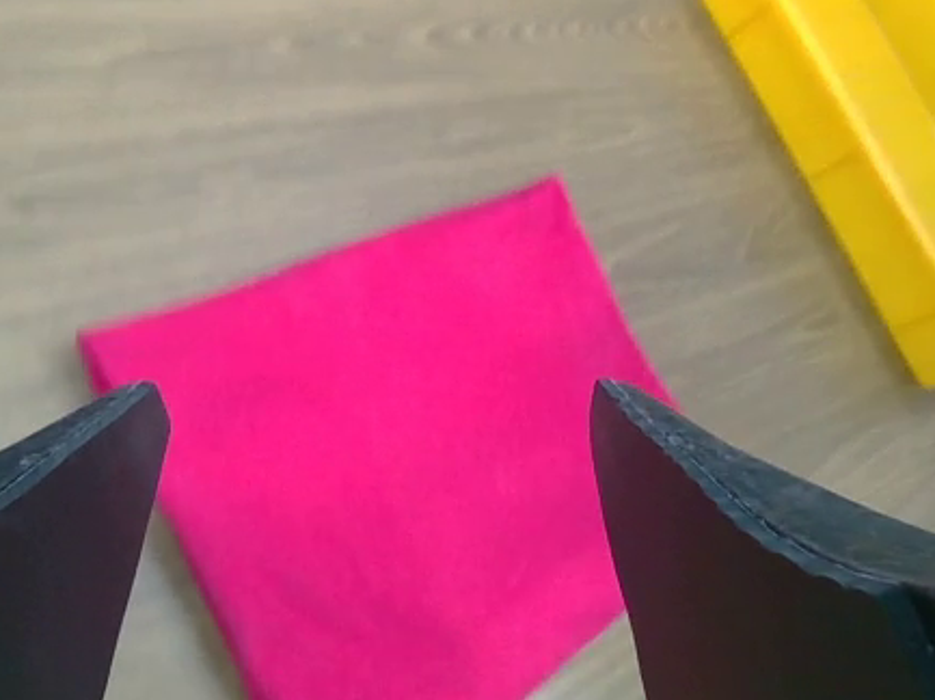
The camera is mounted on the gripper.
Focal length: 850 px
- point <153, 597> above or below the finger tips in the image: below
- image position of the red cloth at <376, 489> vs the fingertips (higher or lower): lower
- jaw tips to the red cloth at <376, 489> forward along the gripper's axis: 9.2 centimeters
